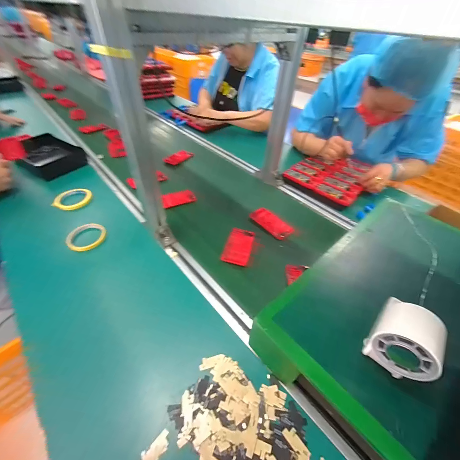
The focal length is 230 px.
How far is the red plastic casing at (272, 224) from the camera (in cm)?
65.6
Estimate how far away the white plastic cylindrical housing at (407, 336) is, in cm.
26.6
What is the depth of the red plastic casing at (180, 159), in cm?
91.1
